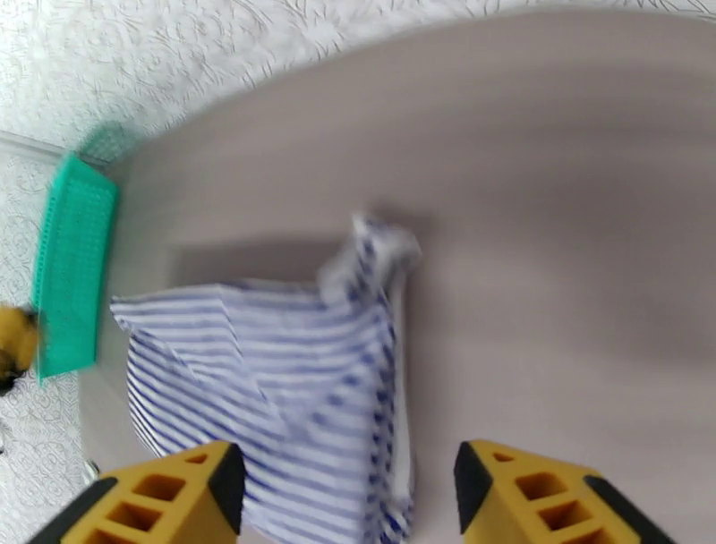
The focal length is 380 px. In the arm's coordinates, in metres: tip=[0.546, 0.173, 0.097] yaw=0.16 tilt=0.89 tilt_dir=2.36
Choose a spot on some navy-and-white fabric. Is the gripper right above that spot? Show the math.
Navy-and-white fabric: pixel (286, 370)
Spot straight below the gripper: (469, 414)
Gap right in the image ~ -0.090 m
Gap up in the image ~ 0.021 m
Image right, in the arm's axes = (cos(yaw), sin(yaw)) = (cos(0.16), sin(0.16)) = (0.987, 0.159)
Image up, in the arm's axes = (-sin(yaw), cos(yaw)) = (-0.159, 0.987)
Move = gap right * image right + gap up * image up = -0.090 * (0.987, 0.159) + 0.021 * (-0.159, 0.987) = (-0.092, 0.006) m
Target = tip + move = (0.546, 0.173) + (-0.092, 0.006) = (0.454, 0.179) m
Distance to move = sqrt((-0.092)**2 + 0.006**2) = 0.092 m
Lined up (within 0.02 m)? 0.092 >= 0.02, so no
